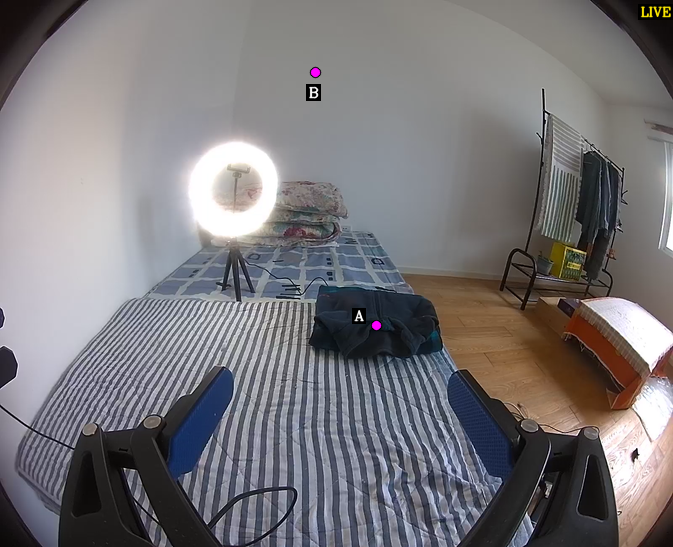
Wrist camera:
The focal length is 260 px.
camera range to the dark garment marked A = 0.58 meters
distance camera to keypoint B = 1.36 meters
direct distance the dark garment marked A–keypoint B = 1.82 meters
